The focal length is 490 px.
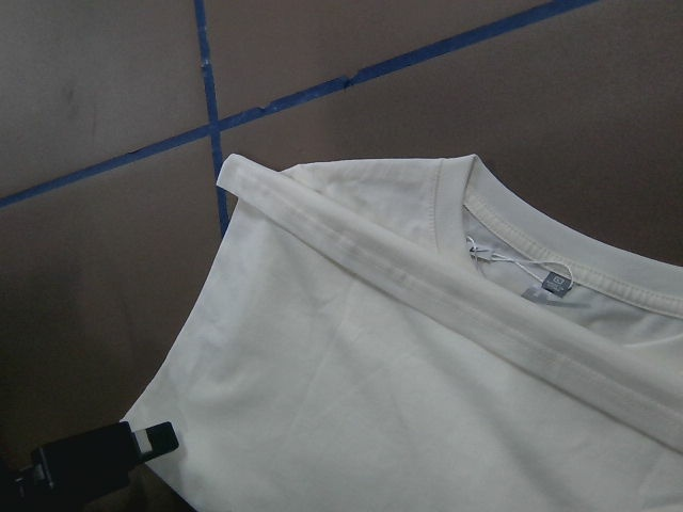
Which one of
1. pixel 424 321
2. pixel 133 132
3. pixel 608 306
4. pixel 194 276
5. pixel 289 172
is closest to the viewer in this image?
pixel 608 306

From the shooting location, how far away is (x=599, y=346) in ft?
0.954

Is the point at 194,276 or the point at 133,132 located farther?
the point at 133,132

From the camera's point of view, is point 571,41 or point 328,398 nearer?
point 571,41

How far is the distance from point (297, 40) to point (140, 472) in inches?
15.22

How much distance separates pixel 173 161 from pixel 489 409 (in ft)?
1.061

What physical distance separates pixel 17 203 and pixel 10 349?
0.503 ft

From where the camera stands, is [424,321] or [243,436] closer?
[424,321]

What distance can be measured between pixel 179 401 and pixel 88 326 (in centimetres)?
13.4

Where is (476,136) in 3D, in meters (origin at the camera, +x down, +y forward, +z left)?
(-0.079, 0.327, -0.089)

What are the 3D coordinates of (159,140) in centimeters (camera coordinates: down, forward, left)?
(-10.2, 44.0, 16.3)

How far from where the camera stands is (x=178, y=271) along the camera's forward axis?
16.65 inches

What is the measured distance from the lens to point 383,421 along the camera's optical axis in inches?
13.25

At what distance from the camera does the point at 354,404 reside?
346 millimetres

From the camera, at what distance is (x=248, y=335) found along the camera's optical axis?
385mm

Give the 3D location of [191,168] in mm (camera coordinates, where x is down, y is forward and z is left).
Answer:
(-74, 423, 130)

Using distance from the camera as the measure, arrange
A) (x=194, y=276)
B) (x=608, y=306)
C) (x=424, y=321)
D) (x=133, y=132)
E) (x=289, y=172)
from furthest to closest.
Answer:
(x=133, y=132), (x=194, y=276), (x=289, y=172), (x=424, y=321), (x=608, y=306)

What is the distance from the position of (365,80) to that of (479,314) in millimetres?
185

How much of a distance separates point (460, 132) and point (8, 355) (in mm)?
502

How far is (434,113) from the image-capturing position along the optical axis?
0.338 meters

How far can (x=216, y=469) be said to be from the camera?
384mm

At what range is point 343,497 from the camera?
1.128 ft

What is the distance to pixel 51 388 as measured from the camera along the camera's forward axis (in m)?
0.481
